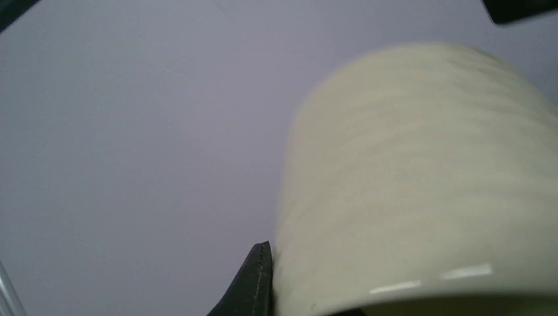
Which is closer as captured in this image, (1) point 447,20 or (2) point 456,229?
(2) point 456,229

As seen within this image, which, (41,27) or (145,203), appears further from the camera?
(41,27)

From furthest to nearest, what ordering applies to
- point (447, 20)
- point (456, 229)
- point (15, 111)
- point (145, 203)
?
point (15, 111) → point (145, 203) → point (447, 20) → point (456, 229)

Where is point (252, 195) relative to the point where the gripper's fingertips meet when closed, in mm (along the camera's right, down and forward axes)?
(-46, 26, 364)

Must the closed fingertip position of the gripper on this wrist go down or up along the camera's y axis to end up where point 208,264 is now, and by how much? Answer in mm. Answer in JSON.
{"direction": "down", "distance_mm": 141}

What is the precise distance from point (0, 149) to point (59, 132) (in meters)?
0.124

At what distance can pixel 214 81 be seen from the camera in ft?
1.568

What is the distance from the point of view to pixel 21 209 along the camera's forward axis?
0.513m

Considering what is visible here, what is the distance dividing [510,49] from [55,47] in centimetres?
76.5

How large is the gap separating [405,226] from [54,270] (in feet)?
2.092

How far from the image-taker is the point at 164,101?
488mm

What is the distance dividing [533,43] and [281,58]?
1.210 ft

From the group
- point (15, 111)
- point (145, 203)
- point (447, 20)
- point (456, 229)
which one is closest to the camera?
point (456, 229)

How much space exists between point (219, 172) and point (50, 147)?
322 mm

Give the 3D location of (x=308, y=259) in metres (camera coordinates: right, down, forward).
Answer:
(0.007, 0.024, 0.067)

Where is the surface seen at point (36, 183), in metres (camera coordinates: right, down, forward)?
(-0.442, 0.047, 0.511)

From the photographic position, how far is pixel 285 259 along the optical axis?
0.243ft

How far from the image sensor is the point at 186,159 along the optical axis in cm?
47.7

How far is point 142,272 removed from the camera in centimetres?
47.9

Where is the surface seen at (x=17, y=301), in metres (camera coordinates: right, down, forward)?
(-0.463, 0.253, 0.499)

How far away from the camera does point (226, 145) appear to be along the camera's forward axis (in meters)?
0.469

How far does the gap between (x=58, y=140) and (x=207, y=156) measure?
11.24 inches

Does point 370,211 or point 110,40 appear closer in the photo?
point 370,211

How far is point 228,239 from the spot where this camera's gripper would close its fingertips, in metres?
0.390

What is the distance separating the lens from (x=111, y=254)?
19.15 inches

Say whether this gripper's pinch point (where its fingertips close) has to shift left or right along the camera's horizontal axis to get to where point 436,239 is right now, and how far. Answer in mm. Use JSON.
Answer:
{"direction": "right", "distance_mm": 27}

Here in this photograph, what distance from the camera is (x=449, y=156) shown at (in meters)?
0.064
